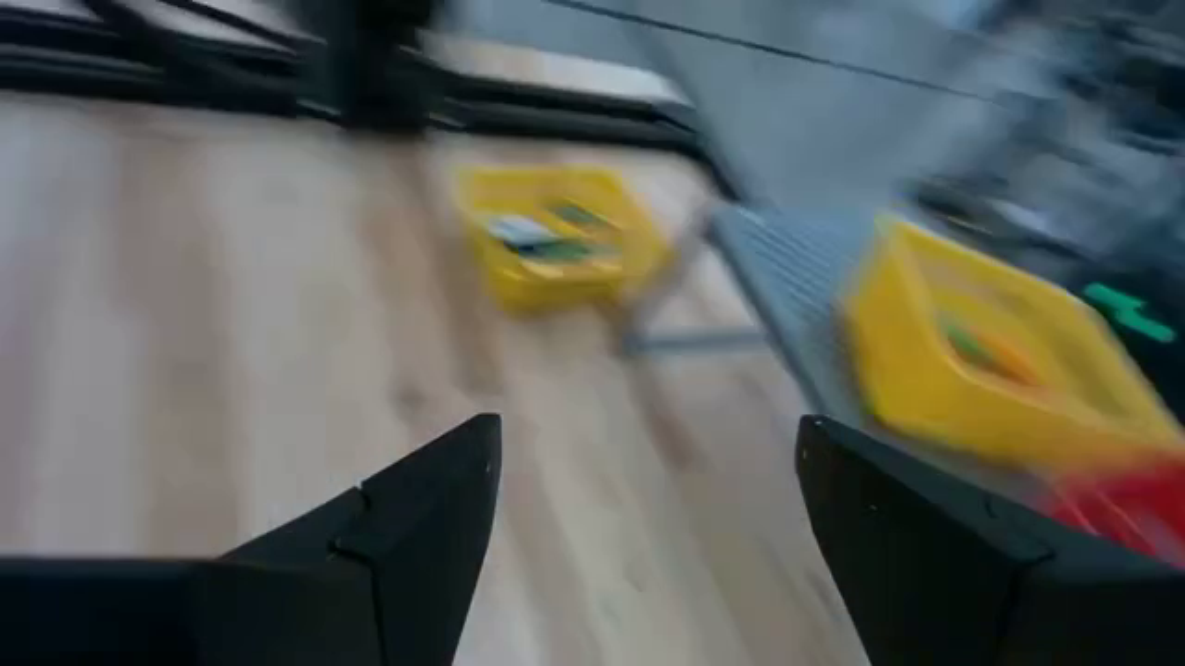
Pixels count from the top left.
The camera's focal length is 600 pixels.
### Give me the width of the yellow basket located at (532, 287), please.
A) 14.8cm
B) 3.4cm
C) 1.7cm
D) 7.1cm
A

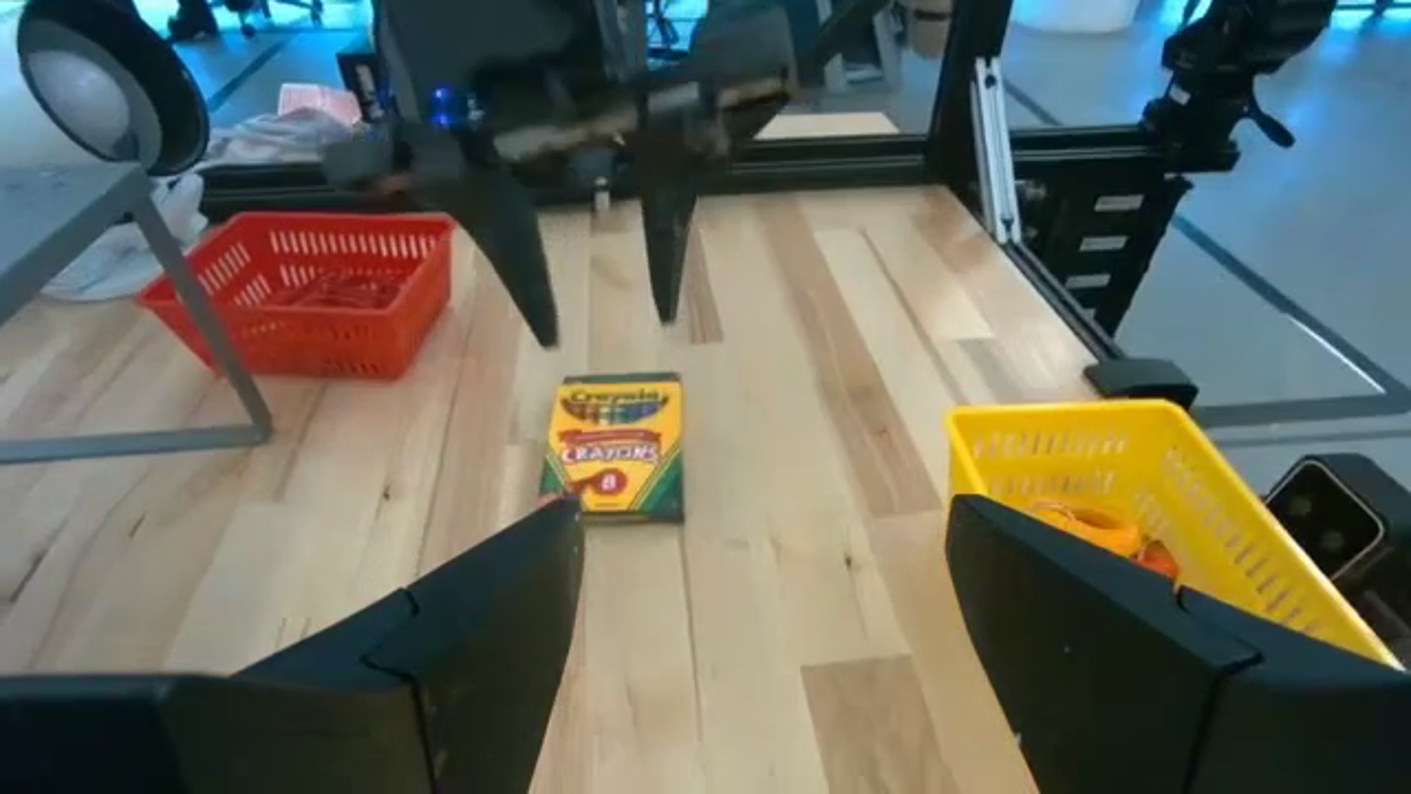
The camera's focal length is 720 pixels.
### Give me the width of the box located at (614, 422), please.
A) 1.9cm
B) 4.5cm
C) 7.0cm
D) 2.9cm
C

